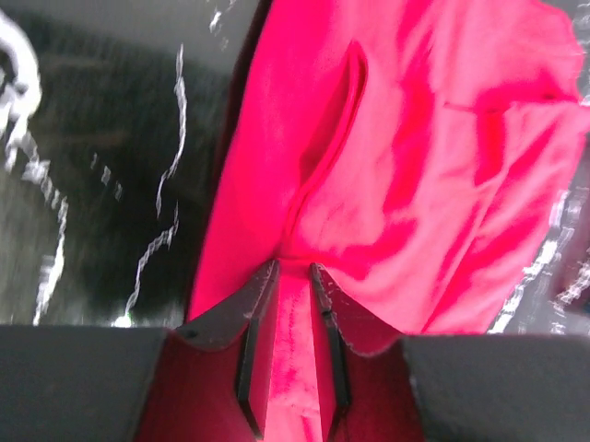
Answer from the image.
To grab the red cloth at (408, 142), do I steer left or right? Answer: right
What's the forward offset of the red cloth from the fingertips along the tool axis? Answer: 2.3 in
